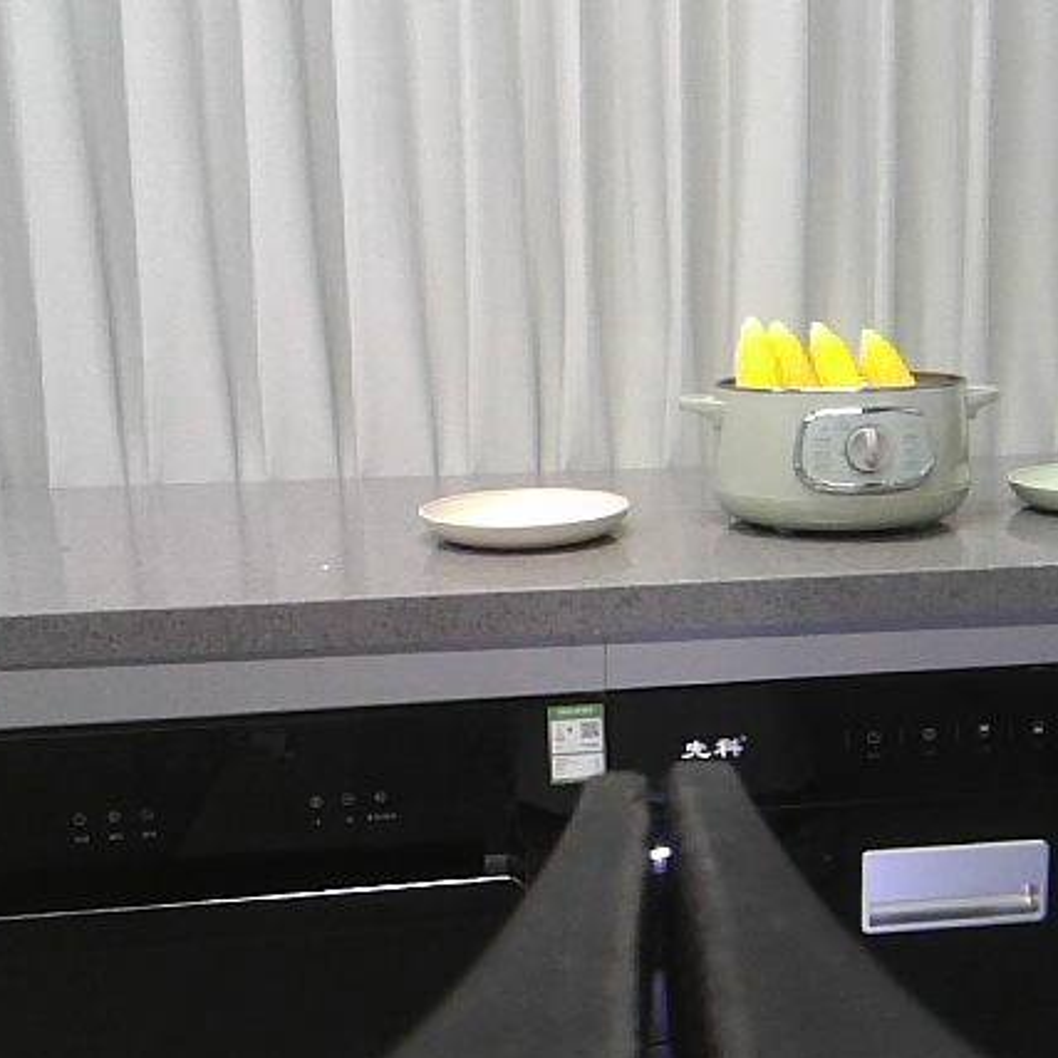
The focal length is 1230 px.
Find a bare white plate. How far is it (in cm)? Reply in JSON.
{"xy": [496, 521], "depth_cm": 116.4}
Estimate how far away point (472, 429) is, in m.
1.535
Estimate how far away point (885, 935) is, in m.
1.045
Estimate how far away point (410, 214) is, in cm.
148.1
